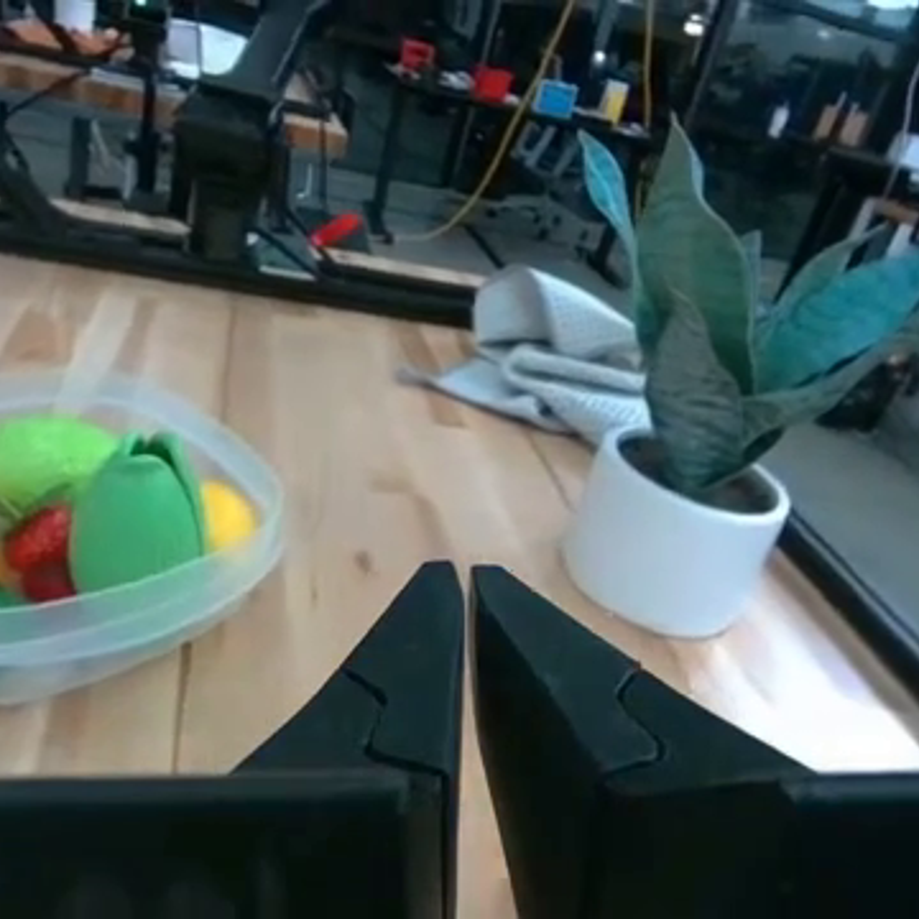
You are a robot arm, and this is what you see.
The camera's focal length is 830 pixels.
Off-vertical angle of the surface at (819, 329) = 38 deg
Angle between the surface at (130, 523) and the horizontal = 54 deg
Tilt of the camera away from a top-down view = 63 deg
